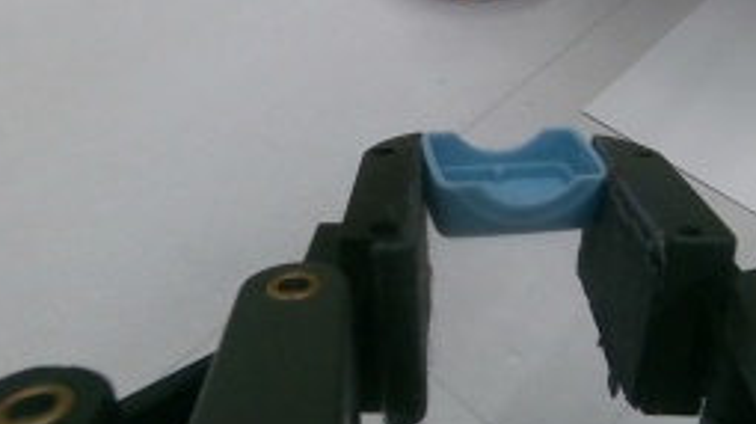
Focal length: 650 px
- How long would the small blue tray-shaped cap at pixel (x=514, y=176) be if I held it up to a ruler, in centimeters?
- Around 2.8 centimeters
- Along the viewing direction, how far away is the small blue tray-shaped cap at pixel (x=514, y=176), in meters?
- Around 0.106 meters
